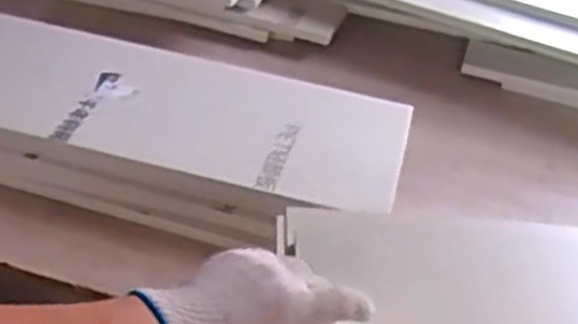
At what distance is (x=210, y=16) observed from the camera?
149.6 centimetres

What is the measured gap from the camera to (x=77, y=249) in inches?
41.10

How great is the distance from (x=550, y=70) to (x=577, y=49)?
0.200 ft

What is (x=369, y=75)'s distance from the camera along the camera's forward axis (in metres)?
1.472

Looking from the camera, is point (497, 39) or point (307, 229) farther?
point (497, 39)

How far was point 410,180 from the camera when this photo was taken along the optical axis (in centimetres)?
121.6

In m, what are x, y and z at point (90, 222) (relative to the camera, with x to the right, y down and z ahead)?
(-0.261, 0.080, 1.095)

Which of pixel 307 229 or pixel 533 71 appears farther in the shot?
pixel 533 71

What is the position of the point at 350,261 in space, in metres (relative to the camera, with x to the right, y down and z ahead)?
(0.053, 0.086, 0.714)

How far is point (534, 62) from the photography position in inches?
57.89

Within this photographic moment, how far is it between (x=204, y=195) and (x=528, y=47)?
716 millimetres

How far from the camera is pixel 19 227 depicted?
1065mm

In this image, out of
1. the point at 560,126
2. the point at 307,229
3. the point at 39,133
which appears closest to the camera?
the point at 307,229

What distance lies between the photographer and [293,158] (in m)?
1.108

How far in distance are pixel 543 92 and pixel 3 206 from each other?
919mm

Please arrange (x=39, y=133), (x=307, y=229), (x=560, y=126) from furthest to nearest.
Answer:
(x=560, y=126)
(x=39, y=133)
(x=307, y=229)

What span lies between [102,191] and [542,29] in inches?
32.80

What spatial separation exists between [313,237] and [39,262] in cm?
43.4

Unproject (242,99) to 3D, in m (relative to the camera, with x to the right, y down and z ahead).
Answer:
(-0.067, -0.090, 1.190)

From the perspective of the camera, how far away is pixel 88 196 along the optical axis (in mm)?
1107

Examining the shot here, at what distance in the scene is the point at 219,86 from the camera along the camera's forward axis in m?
1.219

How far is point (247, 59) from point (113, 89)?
1.150 feet
